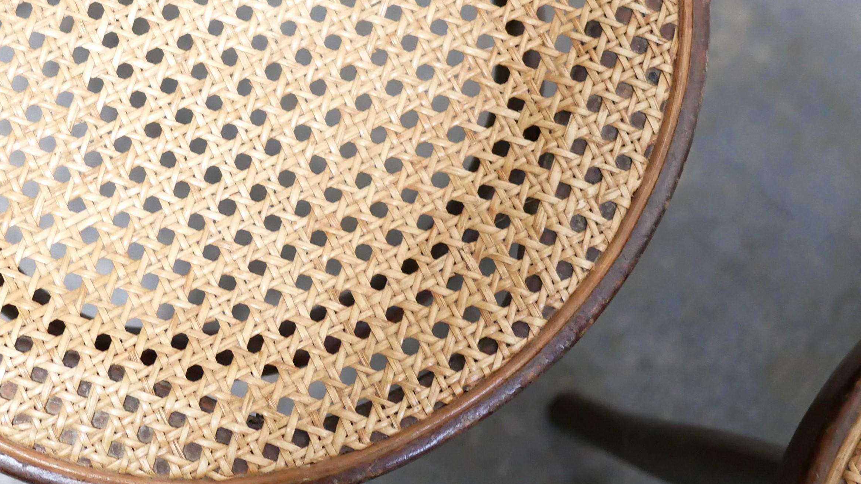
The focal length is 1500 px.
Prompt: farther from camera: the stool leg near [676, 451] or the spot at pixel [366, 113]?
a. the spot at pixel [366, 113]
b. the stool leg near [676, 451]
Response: b.

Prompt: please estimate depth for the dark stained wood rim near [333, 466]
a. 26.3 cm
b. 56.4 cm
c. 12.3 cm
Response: b.

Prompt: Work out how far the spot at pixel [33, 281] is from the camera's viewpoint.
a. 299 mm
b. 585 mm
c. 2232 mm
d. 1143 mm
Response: b.

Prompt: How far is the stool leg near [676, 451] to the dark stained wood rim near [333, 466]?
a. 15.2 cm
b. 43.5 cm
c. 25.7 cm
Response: c.

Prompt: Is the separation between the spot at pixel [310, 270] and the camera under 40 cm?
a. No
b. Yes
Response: a.

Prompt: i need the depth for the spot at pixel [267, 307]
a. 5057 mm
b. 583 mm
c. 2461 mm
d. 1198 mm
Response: b.

